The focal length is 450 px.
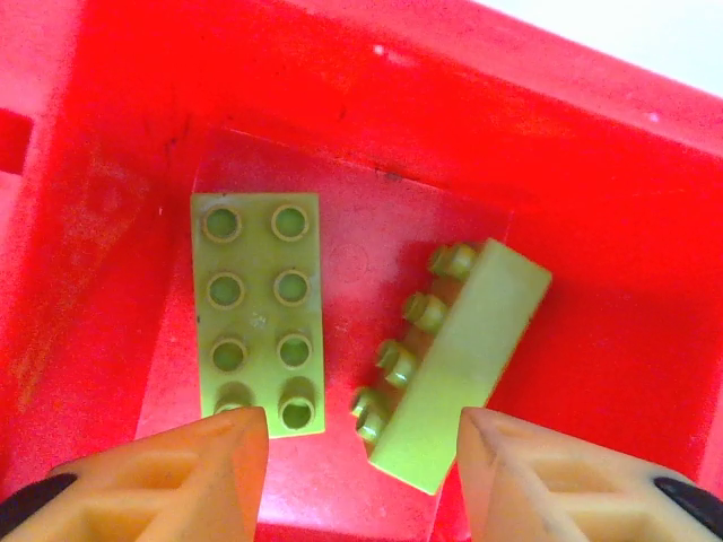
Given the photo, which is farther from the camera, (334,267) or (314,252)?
(334,267)

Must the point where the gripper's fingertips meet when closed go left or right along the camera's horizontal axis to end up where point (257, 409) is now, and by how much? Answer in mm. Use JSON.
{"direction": "left", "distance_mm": 22}

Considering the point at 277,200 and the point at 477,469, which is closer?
the point at 477,469

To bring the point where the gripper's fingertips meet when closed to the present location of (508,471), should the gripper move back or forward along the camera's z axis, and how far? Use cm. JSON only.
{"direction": "back", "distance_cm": 2.6}

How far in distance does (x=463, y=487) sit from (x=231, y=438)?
50 mm

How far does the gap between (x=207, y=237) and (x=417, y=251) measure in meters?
0.064

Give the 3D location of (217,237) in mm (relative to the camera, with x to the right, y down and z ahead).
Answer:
(-35, -8, 110)

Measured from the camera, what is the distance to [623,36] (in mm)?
147

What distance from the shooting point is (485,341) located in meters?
0.119

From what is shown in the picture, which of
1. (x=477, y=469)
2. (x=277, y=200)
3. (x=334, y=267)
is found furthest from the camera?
(x=334, y=267)

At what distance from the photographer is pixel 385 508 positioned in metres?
0.150

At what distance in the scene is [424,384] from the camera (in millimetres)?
118

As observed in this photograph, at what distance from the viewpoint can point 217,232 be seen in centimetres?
11.2

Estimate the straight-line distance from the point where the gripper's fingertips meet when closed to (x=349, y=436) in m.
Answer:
0.055

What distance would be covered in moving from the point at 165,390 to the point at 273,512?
0.053 m

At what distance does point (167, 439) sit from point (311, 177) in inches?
3.26

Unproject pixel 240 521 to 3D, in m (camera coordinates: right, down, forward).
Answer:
(-0.021, 0.044, 0.077)

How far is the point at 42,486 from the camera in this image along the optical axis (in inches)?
2.42

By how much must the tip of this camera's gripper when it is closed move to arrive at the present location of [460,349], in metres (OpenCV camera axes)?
(0.026, -0.013, 0.025)

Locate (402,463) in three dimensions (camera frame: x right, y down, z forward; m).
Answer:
(0.012, 0.052, 0.119)

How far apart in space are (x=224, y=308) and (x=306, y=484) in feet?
0.233

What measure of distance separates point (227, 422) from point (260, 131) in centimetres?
7.9

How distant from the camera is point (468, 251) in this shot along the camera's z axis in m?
0.124

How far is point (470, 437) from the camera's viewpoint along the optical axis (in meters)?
0.087

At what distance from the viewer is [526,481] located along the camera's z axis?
0.207 feet

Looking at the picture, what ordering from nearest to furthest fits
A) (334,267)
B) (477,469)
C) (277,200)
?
(477,469) < (277,200) < (334,267)

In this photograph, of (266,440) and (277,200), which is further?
(277,200)
